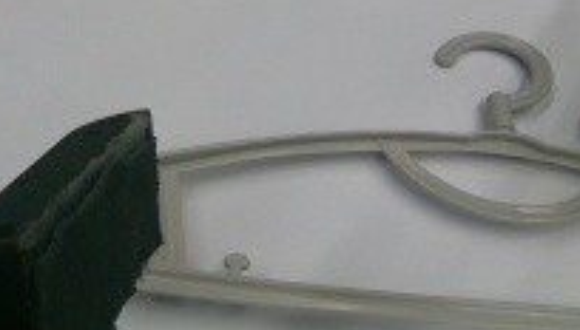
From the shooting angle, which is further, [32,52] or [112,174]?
[32,52]

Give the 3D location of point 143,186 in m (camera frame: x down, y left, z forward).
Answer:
(0.003, 0.021, 0.092)

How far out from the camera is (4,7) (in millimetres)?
352

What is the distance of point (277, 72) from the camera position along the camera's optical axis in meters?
0.33

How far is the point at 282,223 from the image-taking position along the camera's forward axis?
272 mm

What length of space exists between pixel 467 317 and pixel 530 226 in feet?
0.19

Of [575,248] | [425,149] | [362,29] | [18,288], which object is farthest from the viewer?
[362,29]

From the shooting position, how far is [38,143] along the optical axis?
0.29 metres

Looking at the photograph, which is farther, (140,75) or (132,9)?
(132,9)

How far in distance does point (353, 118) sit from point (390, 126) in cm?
1.9

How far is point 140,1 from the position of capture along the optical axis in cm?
36.0

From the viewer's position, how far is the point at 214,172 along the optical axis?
0.29 m

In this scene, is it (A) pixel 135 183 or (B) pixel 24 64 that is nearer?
(A) pixel 135 183

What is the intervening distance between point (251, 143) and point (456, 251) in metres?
0.10

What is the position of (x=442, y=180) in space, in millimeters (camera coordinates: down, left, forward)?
(7, -71, 282)

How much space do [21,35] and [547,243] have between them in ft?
0.94

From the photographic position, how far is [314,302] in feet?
0.81

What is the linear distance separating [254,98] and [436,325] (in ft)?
0.47

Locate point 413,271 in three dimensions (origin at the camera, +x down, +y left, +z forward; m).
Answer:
(0.044, -0.052, 0.259)

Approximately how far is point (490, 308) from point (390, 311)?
0.04 metres

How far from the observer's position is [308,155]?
29.5 cm

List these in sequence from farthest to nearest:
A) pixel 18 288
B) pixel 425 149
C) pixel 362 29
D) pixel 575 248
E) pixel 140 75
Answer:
1. pixel 362 29
2. pixel 140 75
3. pixel 425 149
4. pixel 575 248
5. pixel 18 288

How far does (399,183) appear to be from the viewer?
0.939ft
